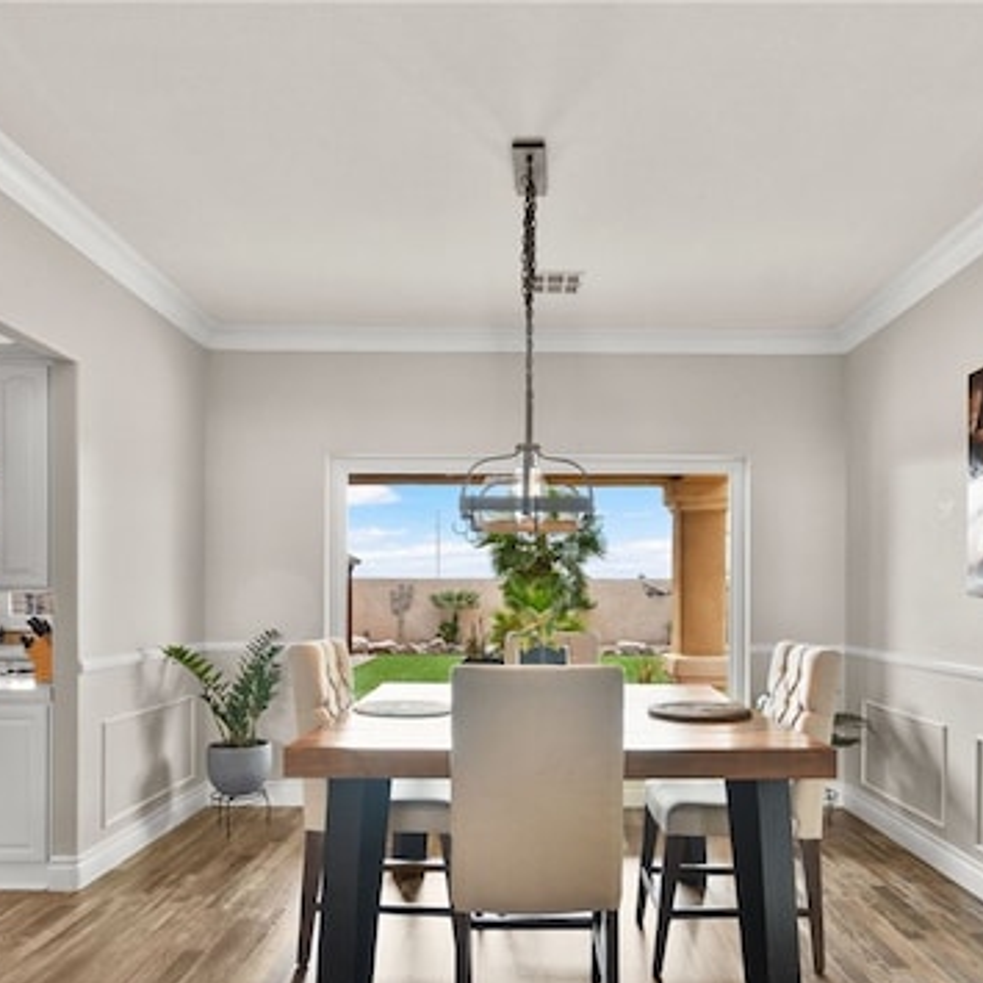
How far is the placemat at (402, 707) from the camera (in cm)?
343.0
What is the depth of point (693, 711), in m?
3.361
